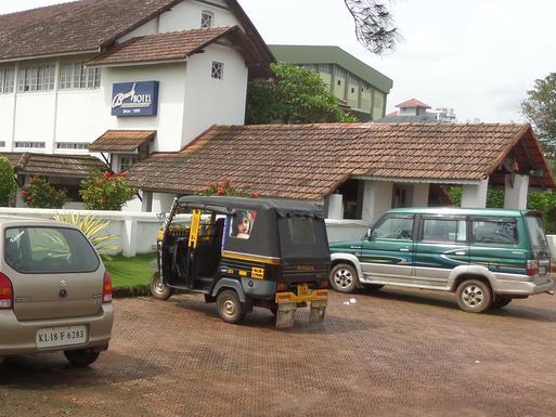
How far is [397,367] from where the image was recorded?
9645 mm

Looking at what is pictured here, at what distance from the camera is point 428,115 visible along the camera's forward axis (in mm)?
63831

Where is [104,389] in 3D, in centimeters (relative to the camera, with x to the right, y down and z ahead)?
(-165, 173, 730)

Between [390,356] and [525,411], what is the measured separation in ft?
7.91

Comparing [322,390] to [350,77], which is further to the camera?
[350,77]

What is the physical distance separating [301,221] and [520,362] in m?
3.52

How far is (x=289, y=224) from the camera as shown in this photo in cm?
1155

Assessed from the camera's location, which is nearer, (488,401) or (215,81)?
(488,401)

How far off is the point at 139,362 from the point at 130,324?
2.23 m

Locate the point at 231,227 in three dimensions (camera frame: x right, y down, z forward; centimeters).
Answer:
(-70, 29, 1156)

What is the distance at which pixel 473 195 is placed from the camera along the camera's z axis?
1955 cm

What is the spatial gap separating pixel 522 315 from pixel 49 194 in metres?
11.2

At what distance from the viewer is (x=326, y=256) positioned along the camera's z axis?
1204 cm

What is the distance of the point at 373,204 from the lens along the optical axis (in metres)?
21.5

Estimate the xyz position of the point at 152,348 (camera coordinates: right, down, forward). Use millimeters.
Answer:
(-1532, 1708, 9391)

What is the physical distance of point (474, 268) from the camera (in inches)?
590

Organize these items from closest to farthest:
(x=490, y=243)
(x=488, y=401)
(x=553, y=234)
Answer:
(x=488, y=401) < (x=490, y=243) < (x=553, y=234)

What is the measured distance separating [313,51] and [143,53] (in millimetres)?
38474

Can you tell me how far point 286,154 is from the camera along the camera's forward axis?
23371 millimetres

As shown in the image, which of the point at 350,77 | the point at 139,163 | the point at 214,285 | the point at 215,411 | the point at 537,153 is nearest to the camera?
the point at 215,411

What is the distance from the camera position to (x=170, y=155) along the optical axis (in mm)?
26101

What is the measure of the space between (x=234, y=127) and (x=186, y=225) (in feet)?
47.2

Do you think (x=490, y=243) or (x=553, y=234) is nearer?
(x=490, y=243)
